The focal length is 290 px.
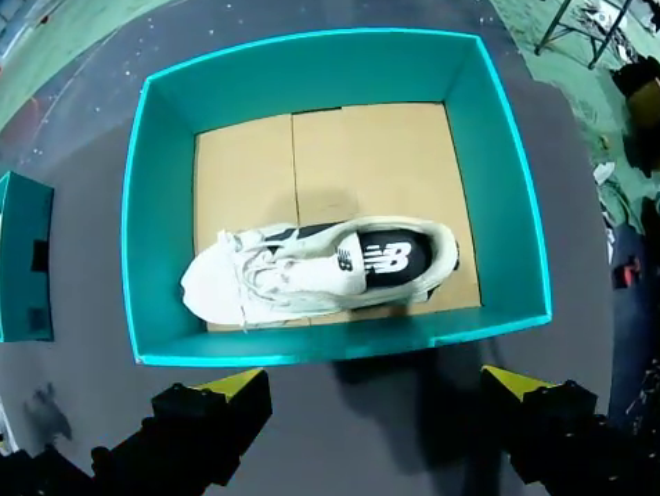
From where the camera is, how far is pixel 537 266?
0.201 metres

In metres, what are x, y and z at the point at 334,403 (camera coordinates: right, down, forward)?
(0.000, 0.190, 0.324)

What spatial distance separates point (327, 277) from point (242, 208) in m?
0.175

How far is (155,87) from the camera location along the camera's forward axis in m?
0.256

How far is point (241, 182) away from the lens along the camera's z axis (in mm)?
360

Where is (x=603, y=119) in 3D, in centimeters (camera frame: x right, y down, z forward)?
(169.0, -88.9, 111.8)

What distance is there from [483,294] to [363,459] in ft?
0.876

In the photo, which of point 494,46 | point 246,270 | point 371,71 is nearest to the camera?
point 246,270

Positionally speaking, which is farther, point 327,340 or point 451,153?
point 451,153

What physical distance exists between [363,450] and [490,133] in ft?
1.333

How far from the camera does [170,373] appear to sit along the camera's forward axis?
0.341m

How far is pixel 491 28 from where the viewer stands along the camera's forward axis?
1.257m

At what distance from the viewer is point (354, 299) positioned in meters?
0.238

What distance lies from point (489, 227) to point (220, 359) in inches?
11.51

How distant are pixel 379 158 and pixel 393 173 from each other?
26mm

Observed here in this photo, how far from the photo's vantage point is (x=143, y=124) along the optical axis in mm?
244

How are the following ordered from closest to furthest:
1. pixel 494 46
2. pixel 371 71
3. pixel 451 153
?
1. pixel 371 71
2. pixel 451 153
3. pixel 494 46

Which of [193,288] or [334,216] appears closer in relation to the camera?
[193,288]

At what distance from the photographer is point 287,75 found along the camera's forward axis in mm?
293

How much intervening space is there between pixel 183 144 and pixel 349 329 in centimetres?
31.2

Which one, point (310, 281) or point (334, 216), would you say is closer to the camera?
point (310, 281)

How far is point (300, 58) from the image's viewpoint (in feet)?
0.879

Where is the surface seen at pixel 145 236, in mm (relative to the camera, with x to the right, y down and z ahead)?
(-185, -15, 252)
